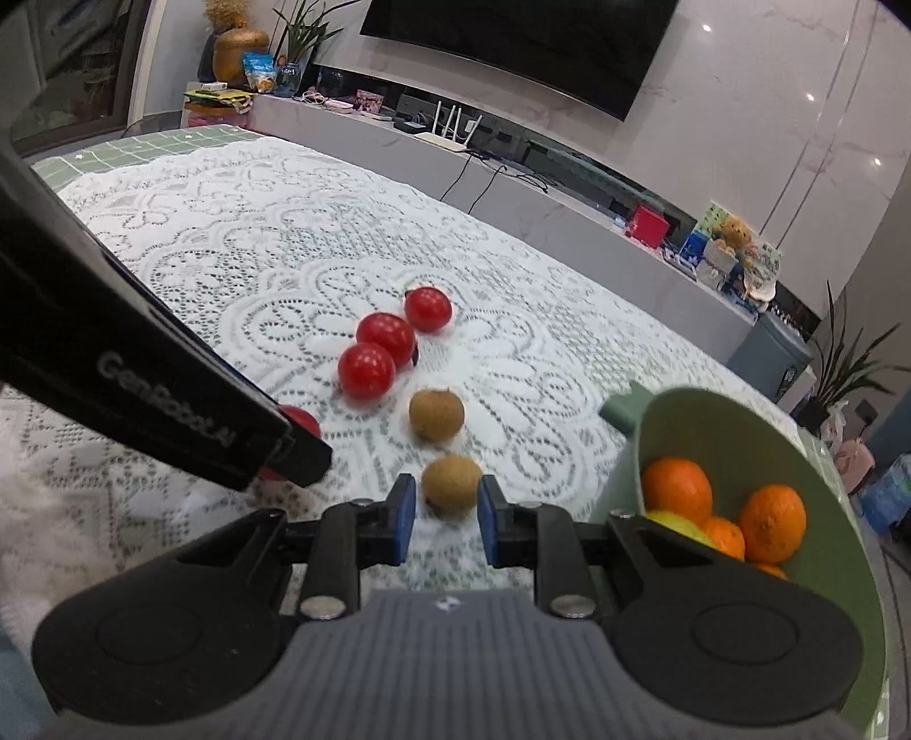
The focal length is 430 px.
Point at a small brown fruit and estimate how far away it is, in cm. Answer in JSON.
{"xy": [451, 484], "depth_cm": 17.9}
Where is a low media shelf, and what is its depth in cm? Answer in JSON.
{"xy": [513, 171], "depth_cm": 150.1}
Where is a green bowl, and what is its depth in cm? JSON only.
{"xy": [712, 410], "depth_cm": 19.6}
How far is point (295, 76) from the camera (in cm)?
161.5
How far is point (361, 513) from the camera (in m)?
0.101
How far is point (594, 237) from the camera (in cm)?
140.0
